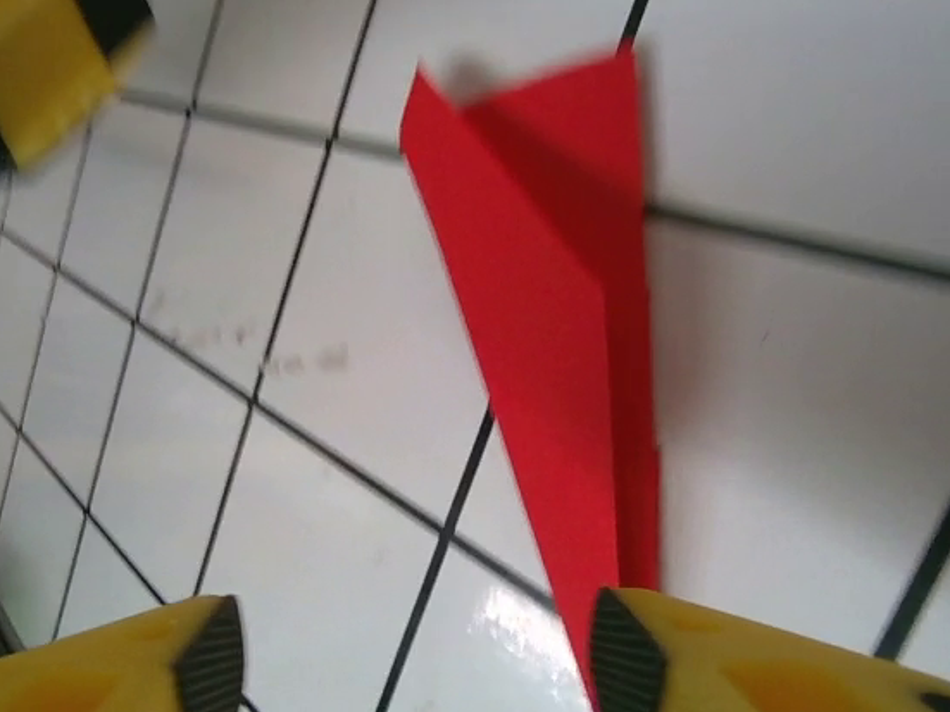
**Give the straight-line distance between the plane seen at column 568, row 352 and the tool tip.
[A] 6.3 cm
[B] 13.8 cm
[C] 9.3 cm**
[C] 9.3 cm

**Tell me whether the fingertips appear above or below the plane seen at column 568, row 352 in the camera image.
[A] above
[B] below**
[B] below

